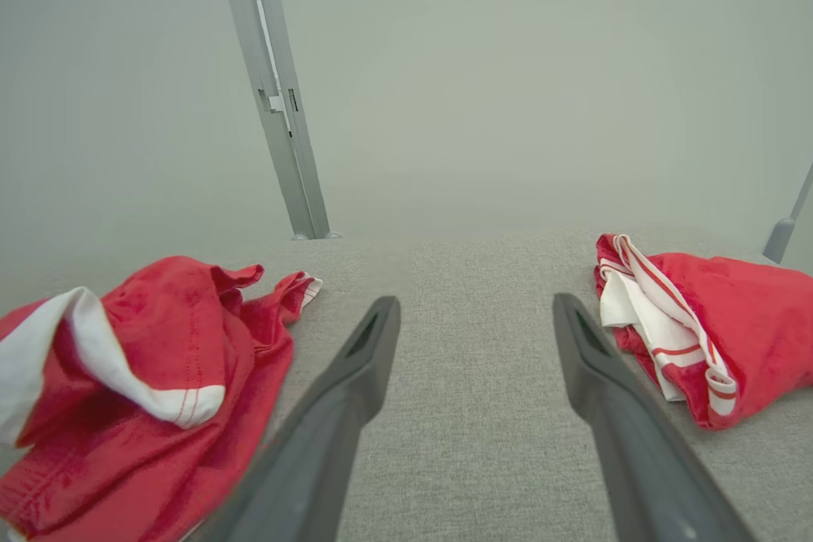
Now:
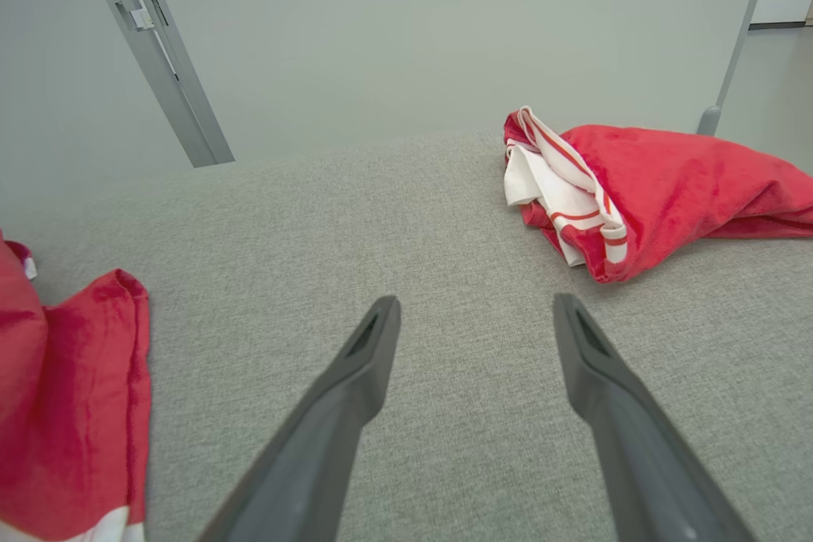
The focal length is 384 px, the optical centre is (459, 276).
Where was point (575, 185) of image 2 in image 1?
[671, 316]
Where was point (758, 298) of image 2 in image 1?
out of view
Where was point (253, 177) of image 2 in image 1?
[363, 261]
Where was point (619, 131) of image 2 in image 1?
[711, 265]
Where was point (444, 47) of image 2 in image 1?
[529, 148]
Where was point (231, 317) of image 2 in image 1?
hidden
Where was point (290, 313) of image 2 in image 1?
[403, 410]
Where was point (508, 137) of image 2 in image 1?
[602, 256]
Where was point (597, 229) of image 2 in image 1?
[698, 370]
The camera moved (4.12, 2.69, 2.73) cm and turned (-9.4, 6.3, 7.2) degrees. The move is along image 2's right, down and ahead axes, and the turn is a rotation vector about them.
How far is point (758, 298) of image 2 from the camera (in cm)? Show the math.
Match in image 1: out of view, so can't triangulate
Depth ≈ 20.6 cm
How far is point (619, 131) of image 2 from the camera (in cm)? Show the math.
Match in image 1: (711, 265)
Lens distortion: small
With the camera's turn undone = (711, 265) rotated by (9.4, -6.3, -7.2) degrees = (653, 176)
Shift in y = 176 - 131 = 45 px
Pixels from centre = 176 - 276 = -100 px
Depth = (focal length · move down - pixels from centre · move ahead) / shift = (384 · 2.69 - (-100) · 2.73) / 45 = (1032.96 - (-273)) / 45 = 1305.96 / 45 = 29.0 cm
